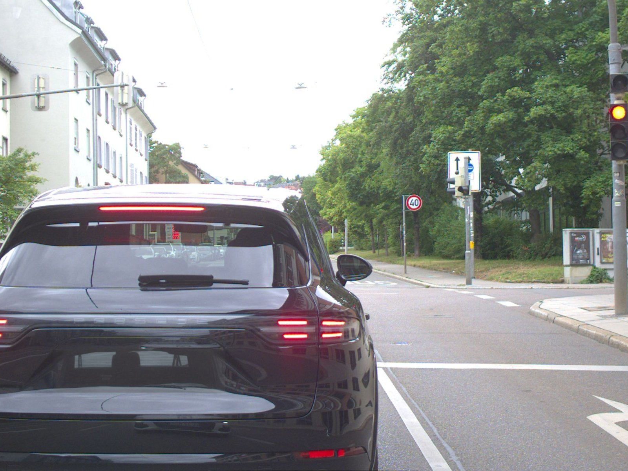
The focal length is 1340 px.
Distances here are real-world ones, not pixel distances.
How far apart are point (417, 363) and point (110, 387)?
9.38 metres

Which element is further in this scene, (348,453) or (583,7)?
(583,7)

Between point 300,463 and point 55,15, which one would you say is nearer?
point 300,463

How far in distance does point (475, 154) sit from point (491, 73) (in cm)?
340

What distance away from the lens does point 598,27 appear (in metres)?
42.0

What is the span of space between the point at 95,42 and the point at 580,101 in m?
36.0

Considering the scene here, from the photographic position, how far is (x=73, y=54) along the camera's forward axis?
68.5m

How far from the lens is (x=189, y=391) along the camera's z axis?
17.3 feet

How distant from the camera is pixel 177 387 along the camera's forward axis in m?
5.34

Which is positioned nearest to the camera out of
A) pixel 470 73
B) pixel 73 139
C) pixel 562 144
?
pixel 562 144

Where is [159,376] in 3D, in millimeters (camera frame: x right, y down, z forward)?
(-604, 551, 5277)

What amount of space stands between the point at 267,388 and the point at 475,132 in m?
38.3

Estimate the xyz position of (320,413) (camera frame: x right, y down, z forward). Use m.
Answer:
(0.03, 0.72, 5.48)

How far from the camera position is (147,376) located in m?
5.34

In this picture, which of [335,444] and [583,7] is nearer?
[335,444]

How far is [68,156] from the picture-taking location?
224 ft

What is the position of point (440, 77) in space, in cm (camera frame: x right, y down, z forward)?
(420, -520, 4474)

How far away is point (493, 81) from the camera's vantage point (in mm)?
43564

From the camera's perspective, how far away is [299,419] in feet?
17.6

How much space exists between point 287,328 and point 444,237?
223ft

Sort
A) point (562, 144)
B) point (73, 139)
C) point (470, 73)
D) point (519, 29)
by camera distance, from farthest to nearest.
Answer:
point (73, 139)
point (470, 73)
point (519, 29)
point (562, 144)

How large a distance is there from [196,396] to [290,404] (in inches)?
14.8

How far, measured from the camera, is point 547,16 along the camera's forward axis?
46.5 metres
